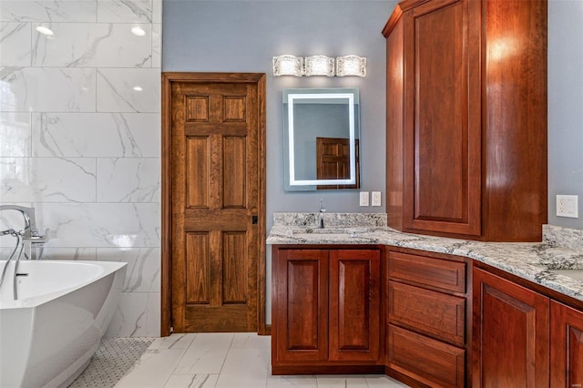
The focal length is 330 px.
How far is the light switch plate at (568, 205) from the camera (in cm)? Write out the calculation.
Opposite edges: (567, 194), (567, 217)
Real size ≈ 12.2 cm
Size in pixels = 217 - 194 = 23 px
Depth = focal length * real size / size in pixels = 330 * 12.2 / 23 = 175.0 cm
